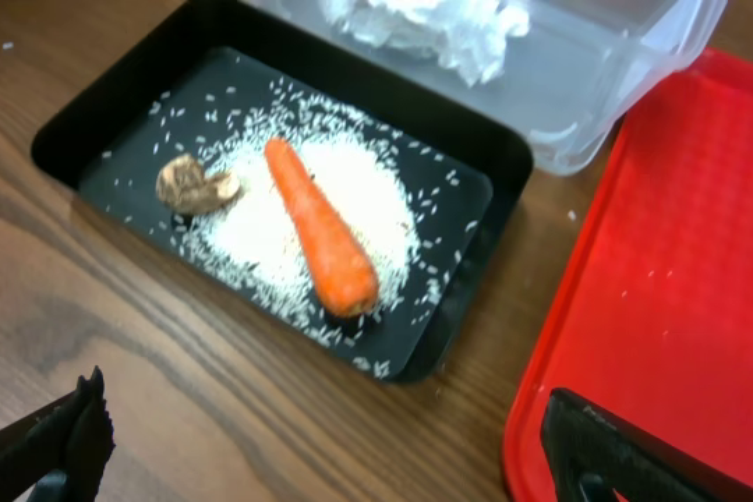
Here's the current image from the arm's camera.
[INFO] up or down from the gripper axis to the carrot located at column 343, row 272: down
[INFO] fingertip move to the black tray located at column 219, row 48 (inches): 3 to the left, then 2 up, then 13 forward
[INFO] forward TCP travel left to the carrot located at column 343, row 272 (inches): 6
